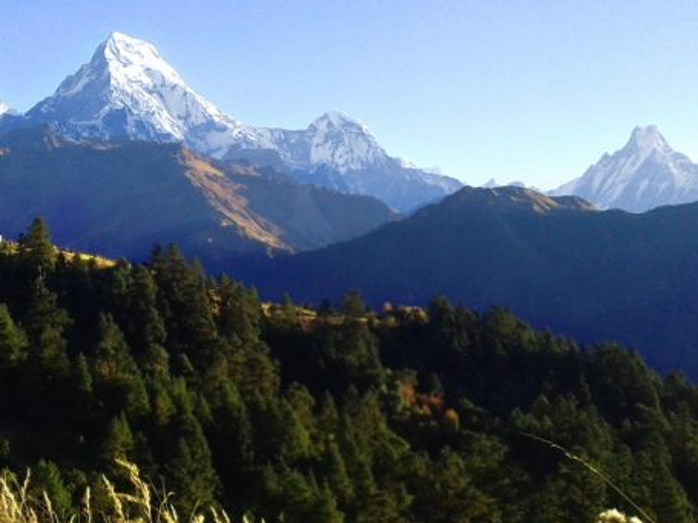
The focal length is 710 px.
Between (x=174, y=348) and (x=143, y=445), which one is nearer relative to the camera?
(x=143, y=445)

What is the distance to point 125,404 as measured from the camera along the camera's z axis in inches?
1582

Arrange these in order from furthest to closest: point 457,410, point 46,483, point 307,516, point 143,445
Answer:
point 457,410 > point 143,445 > point 307,516 > point 46,483

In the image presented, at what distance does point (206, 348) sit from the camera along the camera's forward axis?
197 feet

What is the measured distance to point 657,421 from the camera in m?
66.7

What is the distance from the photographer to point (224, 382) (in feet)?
160

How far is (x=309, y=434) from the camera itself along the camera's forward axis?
4358cm

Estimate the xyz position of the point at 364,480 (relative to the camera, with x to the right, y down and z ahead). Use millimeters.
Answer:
(724, 11340, 36805)

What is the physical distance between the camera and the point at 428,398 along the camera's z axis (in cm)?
6794

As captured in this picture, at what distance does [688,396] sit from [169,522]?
90.3 m

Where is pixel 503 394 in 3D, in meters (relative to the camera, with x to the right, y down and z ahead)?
(15.38, 13.54, 74.20)

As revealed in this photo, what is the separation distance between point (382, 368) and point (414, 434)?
9.68 metres

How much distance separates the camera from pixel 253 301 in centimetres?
7111

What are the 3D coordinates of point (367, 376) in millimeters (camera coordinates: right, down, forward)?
(1557, 10586, 65568)

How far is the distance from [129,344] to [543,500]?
3827 centimetres

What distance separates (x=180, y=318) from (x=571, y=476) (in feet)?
129

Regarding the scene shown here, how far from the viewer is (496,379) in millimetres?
77807

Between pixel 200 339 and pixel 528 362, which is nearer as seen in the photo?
pixel 200 339

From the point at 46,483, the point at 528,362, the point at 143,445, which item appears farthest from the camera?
the point at 528,362

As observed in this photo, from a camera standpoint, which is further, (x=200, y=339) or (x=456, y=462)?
(x=200, y=339)

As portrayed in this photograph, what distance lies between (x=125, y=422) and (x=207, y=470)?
4.88m

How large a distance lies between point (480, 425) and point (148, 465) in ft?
122

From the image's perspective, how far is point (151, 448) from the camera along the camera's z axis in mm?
36839
